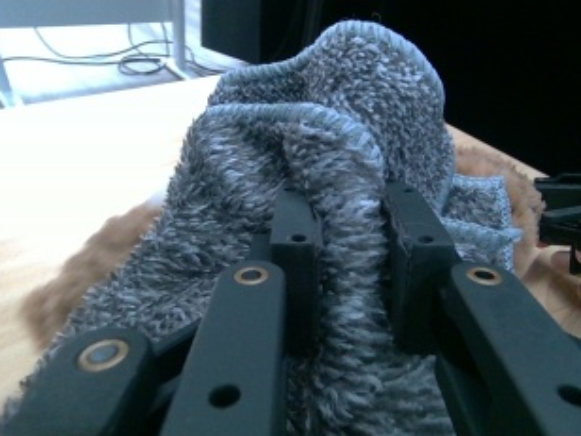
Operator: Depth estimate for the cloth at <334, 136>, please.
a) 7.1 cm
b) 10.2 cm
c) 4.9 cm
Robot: b
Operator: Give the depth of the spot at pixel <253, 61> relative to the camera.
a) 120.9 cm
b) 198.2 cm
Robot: b
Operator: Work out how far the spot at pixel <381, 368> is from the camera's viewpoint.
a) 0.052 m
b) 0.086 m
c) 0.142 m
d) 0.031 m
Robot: b
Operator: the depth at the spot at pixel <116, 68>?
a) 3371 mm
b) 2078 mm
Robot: b
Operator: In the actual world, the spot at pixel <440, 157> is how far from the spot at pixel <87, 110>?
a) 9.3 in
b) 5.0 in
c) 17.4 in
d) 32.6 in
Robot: c
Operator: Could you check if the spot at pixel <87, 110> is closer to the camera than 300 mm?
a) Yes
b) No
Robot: b
